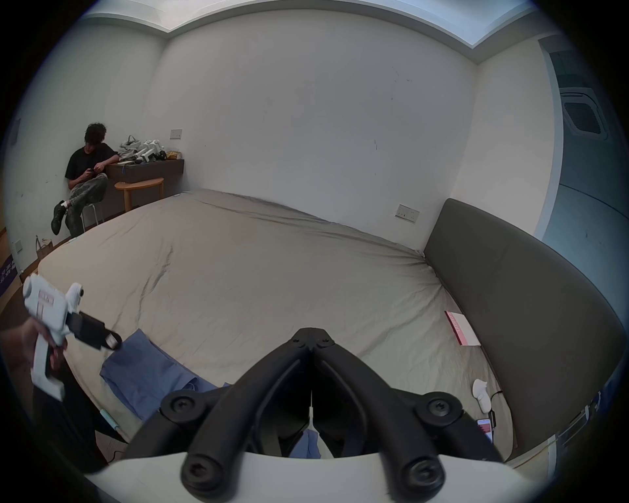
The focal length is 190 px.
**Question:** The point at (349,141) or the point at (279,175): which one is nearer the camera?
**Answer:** The point at (349,141).

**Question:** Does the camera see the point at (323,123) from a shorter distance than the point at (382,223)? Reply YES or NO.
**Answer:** YES.

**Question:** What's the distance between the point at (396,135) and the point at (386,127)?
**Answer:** 9.3 cm.

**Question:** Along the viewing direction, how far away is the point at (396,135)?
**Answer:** 105.8 cm.

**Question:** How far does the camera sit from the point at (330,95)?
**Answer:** 100.2 cm.

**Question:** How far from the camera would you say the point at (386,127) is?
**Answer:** 104.5 cm.

